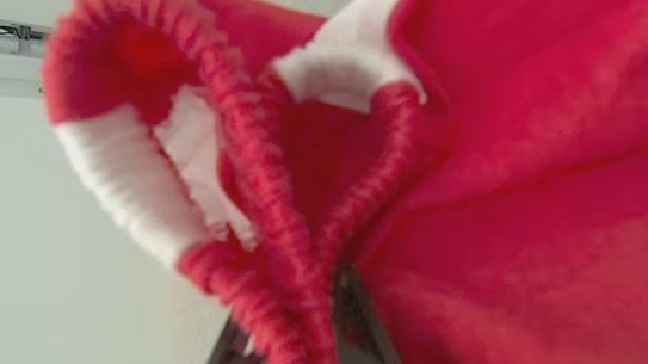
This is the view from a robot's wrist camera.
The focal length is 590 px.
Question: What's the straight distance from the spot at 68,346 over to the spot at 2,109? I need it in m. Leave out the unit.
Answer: 0.375

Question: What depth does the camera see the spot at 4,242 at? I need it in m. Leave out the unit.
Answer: 0.758

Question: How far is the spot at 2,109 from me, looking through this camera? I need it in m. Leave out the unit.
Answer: 0.859

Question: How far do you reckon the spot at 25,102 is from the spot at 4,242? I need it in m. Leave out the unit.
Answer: 0.252

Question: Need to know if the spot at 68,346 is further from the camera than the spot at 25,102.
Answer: no

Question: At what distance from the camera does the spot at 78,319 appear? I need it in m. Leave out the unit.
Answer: 0.762

